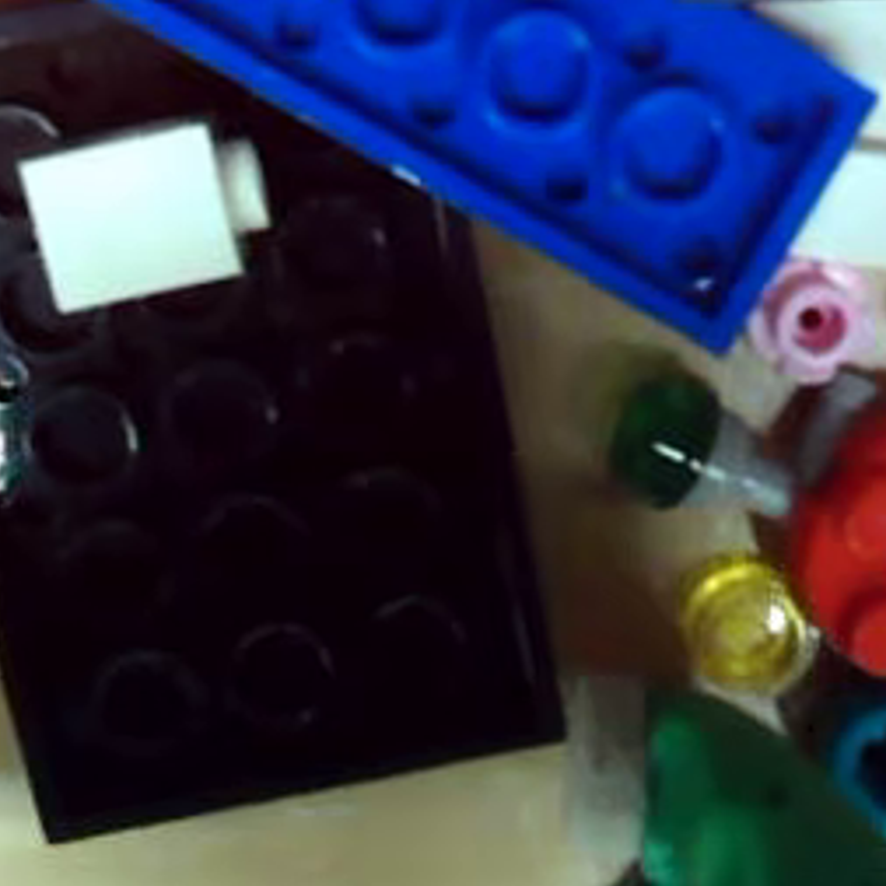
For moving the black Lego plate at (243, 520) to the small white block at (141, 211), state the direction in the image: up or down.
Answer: up
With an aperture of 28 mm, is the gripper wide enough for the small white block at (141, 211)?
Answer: Yes.
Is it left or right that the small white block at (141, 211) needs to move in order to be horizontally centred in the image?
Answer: right
